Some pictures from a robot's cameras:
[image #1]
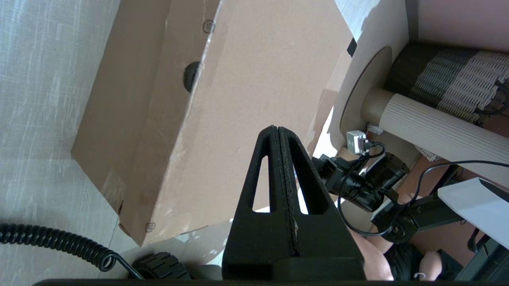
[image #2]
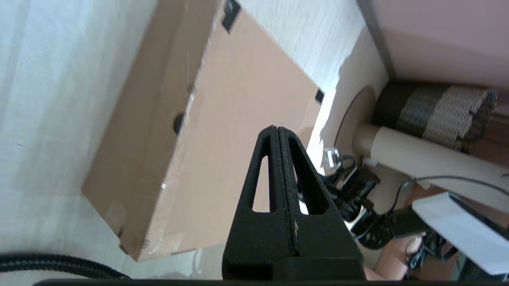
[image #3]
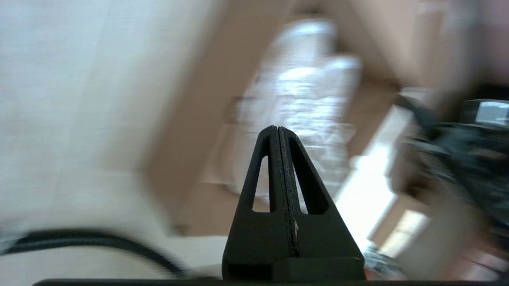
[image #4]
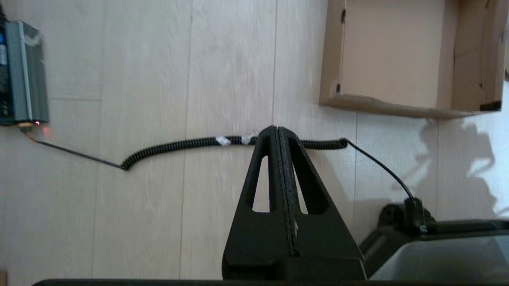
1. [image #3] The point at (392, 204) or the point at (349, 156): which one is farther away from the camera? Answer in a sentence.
Comparing the point at (392, 204) with the point at (349, 156), the object at greater depth is the point at (392, 204).
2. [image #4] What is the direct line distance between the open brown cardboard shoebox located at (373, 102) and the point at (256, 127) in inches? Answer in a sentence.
The point at (256, 127) lies at a distance from the open brown cardboard shoebox located at (373, 102) of about 11 inches.
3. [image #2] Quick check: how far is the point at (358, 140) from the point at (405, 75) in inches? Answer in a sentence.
From the point at (358, 140) to the point at (405, 75) it is 14 inches.
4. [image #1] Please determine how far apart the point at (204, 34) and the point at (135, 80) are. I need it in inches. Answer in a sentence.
From the point at (204, 34) to the point at (135, 80) it is 3 inches.
